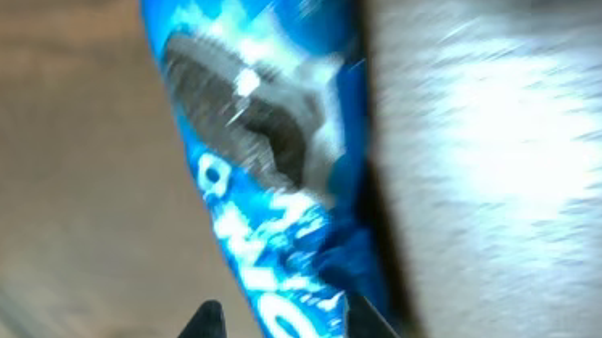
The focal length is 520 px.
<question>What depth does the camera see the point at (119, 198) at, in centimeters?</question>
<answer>approximately 24.7 centimeters</answer>
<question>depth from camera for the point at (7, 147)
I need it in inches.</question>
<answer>approximately 11.1 inches</answer>
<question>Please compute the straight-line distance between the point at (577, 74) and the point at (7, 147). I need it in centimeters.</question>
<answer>approximately 28.2 centimeters</answer>
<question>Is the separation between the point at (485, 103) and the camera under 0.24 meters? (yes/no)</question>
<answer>yes</answer>
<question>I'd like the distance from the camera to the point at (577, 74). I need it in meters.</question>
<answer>approximately 0.107 meters</answer>
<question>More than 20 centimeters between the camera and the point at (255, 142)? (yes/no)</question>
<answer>no</answer>
